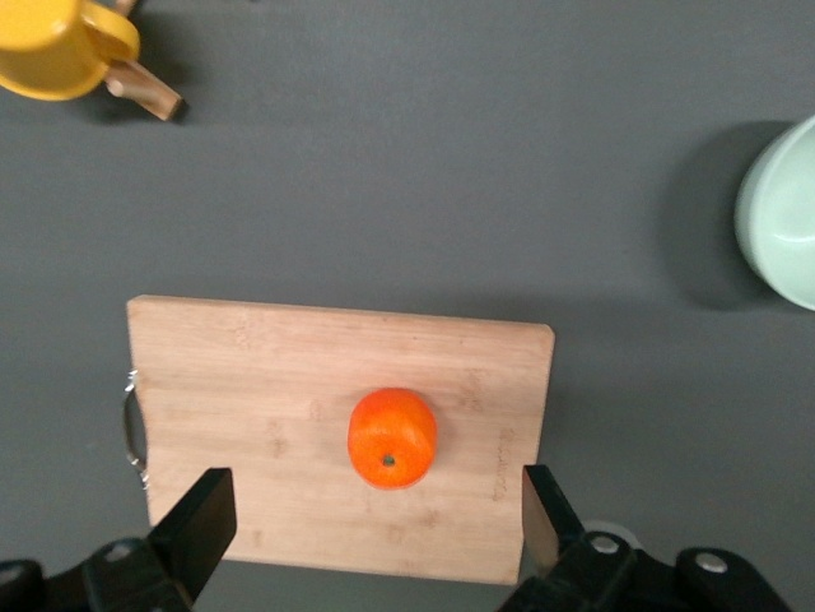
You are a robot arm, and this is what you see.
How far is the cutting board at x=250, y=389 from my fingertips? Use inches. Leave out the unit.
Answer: 10.4
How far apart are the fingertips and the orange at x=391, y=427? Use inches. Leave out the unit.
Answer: 7.1
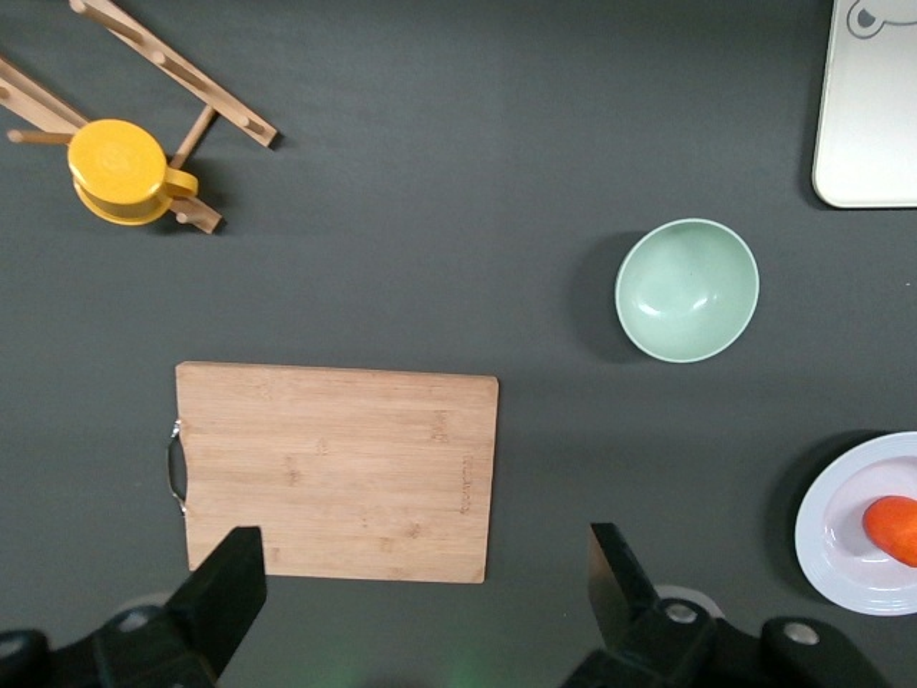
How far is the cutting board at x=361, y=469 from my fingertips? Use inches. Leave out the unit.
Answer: 17.5
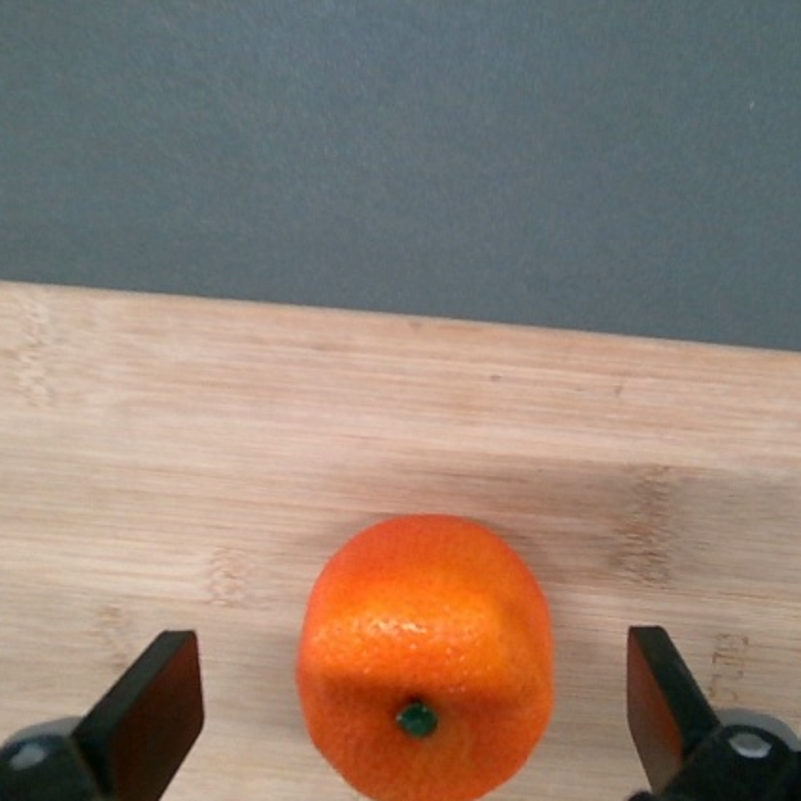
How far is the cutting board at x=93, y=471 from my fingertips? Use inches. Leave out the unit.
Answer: 4.8
